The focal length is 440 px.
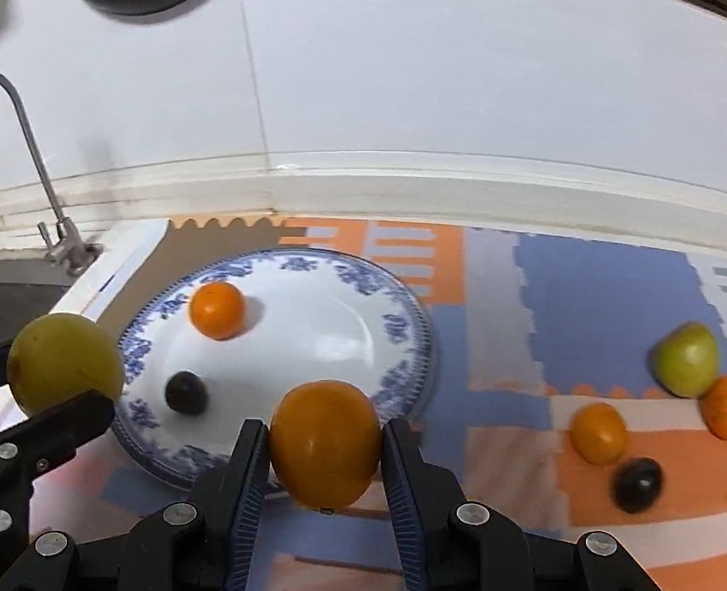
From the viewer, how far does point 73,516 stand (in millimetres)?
185

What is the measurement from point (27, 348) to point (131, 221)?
0.38 meters

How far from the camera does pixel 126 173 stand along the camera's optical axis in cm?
44.4

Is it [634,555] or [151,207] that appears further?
[151,207]

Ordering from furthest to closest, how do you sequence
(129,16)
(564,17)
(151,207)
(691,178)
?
(151,207) → (691,178) → (129,16) → (564,17)

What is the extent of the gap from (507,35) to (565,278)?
0.686ft

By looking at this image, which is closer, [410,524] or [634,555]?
[410,524]

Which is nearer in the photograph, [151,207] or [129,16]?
[129,16]

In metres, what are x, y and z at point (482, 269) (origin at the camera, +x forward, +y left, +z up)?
(0.345, -0.096, 0.021)

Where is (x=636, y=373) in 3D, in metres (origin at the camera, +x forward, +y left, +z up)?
(0.252, -0.185, -0.050)

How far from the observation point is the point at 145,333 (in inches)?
11.43

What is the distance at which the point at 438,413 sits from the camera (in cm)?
24.2

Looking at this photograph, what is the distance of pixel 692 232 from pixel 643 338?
0.640 feet

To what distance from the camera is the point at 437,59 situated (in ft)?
1.10

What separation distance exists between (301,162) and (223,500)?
385 millimetres

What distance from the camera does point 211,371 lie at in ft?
0.89

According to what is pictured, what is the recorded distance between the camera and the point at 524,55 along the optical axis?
0.32m

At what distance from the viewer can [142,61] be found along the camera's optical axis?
1.177 ft

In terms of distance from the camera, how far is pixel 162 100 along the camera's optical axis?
1.267 ft

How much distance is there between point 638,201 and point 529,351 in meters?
0.23

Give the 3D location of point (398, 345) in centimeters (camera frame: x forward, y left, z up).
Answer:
(27.3, -2.2, -3.1)

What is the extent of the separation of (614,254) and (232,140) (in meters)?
0.38

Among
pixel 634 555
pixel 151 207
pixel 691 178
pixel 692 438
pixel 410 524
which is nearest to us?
pixel 410 524
